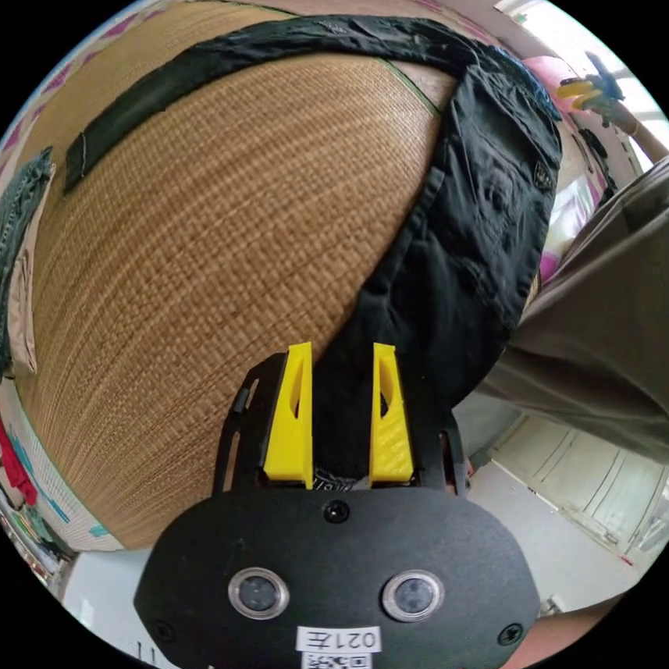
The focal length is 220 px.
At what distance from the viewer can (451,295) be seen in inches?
8.41

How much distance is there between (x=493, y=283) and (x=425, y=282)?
10.6cm

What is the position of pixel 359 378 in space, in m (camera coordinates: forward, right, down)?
(0.206, 0.024, 0.042)

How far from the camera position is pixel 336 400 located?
20.4 centimetres

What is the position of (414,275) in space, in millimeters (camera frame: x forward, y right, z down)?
(207, 80, -59)

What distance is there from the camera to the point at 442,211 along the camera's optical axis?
200mm

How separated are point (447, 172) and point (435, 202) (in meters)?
0.05

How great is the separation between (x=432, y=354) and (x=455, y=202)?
172 millimetres

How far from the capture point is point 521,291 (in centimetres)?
23.7

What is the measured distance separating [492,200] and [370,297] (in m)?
0.23

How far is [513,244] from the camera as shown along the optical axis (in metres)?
0.23

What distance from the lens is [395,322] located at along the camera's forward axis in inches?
8.20

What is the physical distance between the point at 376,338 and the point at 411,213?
133 mm

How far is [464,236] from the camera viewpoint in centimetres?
20.7

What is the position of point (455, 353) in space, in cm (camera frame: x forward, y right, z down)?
(22.6, 13.7, 2.0)

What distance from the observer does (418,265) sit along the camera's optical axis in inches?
8.06

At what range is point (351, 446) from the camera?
213 millimetres

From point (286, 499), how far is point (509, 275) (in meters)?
0.33
